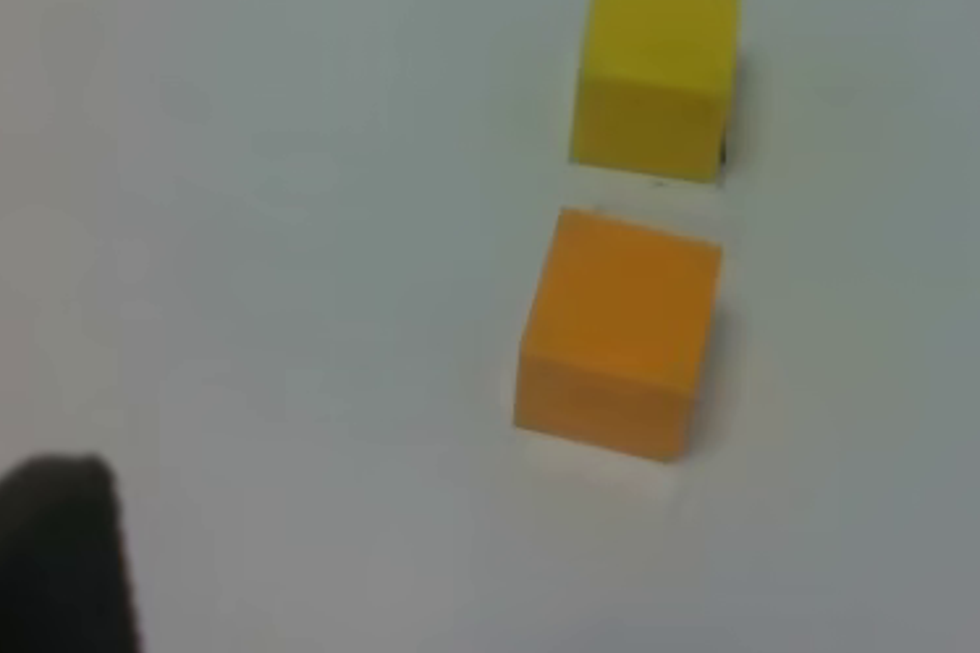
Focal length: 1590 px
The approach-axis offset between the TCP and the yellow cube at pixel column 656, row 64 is 11.2 inches.
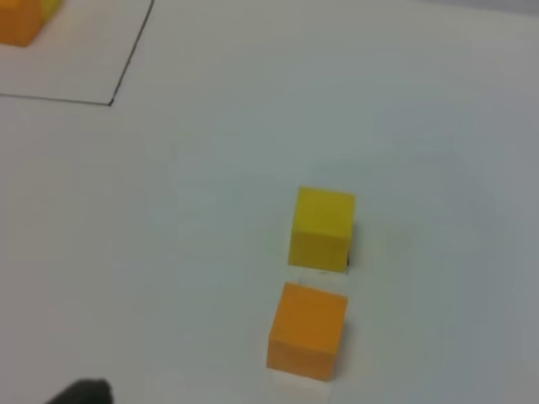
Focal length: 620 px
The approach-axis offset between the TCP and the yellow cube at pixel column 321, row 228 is 11.2 inches.
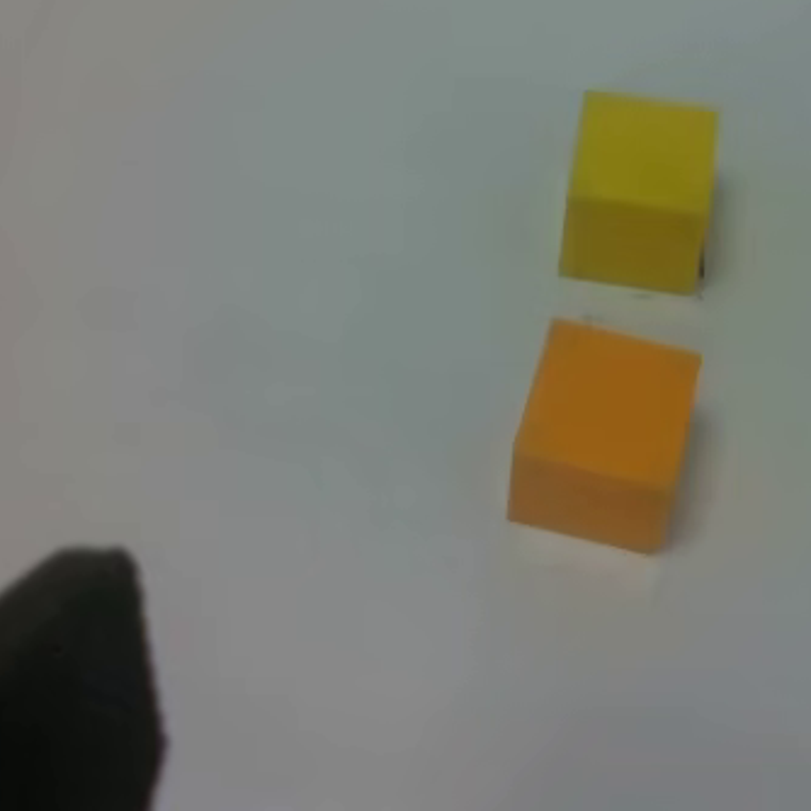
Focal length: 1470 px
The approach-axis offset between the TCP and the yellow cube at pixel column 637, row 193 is 11.1 inches.
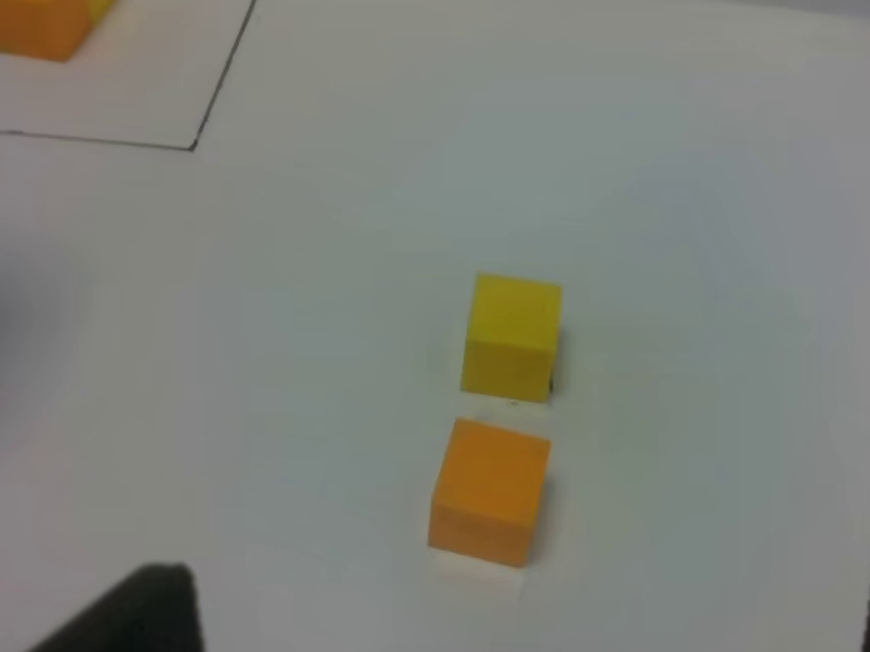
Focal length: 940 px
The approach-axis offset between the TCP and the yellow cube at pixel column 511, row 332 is 11.2 inches.
